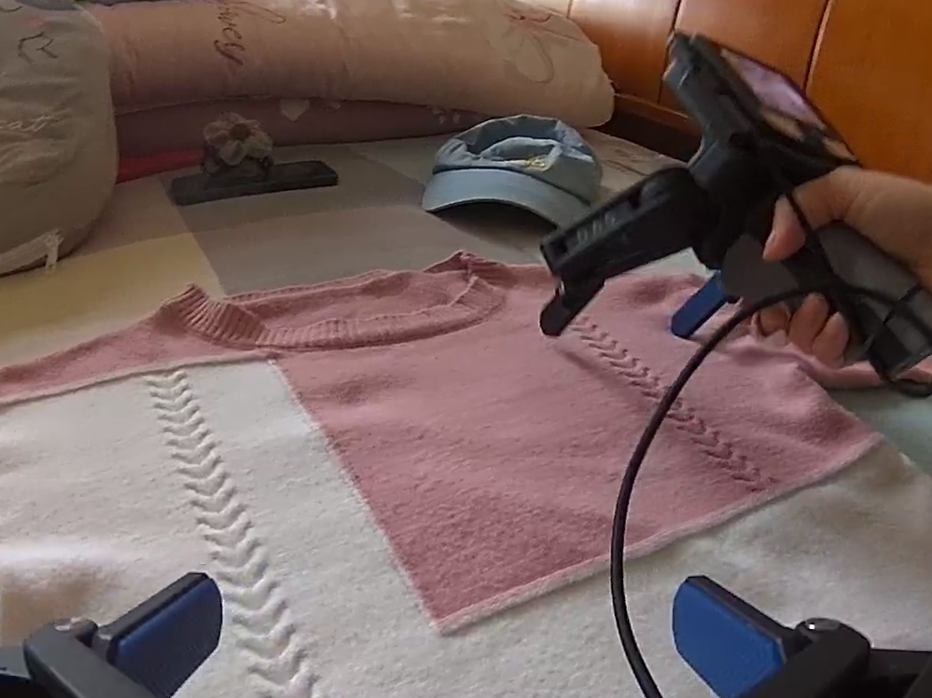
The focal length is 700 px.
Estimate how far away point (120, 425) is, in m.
0.299
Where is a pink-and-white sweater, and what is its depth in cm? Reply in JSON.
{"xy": [386, 467], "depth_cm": 28.8}
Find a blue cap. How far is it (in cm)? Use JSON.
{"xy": [536, 164], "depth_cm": 62.4}
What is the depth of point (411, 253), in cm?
50.9
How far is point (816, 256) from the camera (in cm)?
27.3
